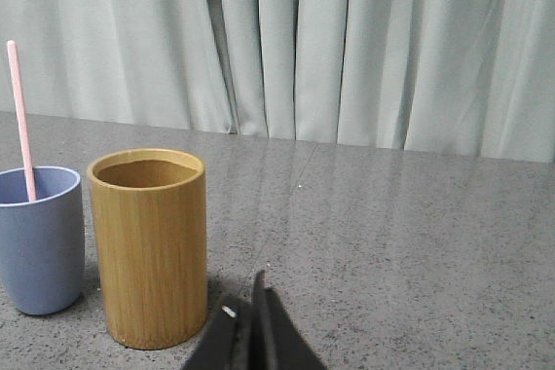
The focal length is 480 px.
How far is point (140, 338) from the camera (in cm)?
35.1
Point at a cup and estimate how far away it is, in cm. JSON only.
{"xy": [34, 239], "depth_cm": 35.4}
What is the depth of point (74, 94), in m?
0.931
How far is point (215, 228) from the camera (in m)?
0.531
